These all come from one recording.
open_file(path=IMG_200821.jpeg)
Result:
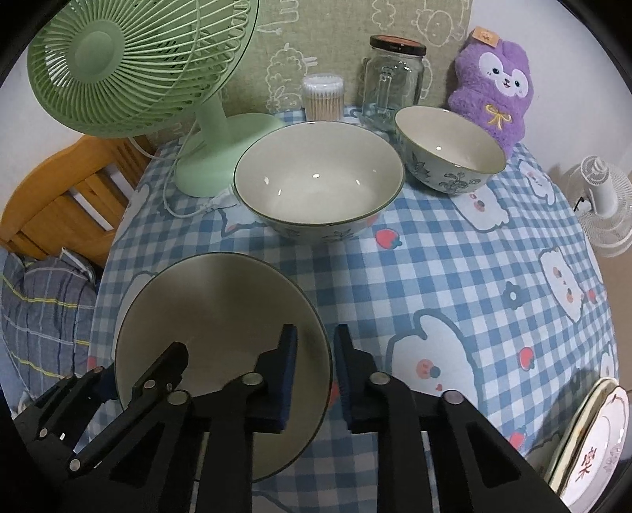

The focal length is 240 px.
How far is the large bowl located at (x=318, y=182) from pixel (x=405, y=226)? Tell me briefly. 3.6 in
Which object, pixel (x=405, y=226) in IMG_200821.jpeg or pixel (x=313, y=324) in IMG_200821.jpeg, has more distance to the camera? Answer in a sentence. That's pixel (x=405, y=226) in IMG_200821.jpeg.
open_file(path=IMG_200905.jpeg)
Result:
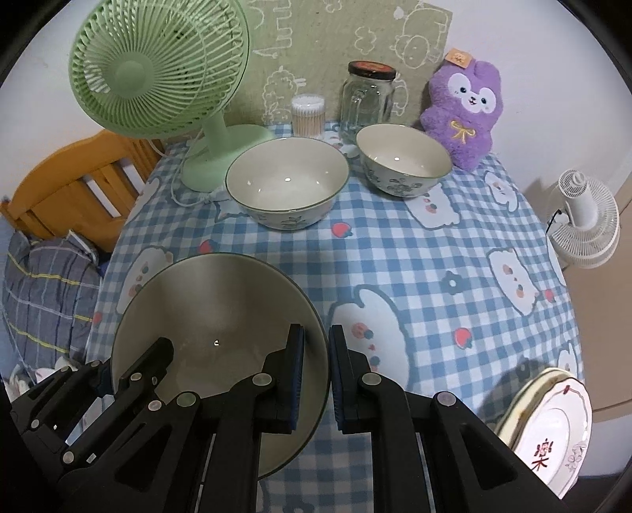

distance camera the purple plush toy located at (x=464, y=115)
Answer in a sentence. It's 10.7 in away.
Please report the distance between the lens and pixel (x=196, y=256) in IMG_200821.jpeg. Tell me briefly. Depth: 5.2 in.
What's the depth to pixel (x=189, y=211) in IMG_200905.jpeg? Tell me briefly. 11.8 in.
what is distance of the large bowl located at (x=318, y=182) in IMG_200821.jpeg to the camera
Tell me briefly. Depth: 8.3 in.
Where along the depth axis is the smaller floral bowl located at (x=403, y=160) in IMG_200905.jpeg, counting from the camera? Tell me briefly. Roughly 11.8 in.
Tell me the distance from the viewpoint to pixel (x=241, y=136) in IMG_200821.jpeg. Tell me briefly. Maybe 10.7 in.
